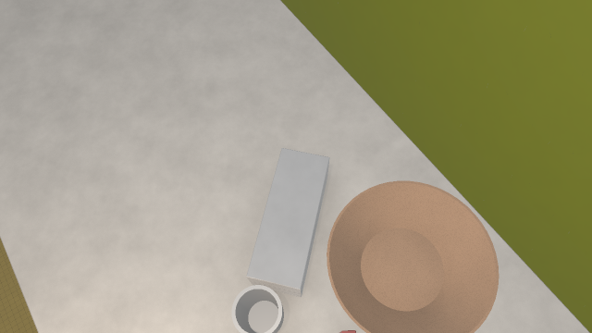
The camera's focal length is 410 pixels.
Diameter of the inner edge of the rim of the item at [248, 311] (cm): 5.4
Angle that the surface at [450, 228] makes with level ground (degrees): 50
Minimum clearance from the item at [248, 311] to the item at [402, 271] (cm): 7.1
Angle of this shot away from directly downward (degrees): 24
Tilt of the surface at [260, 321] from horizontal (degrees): 0
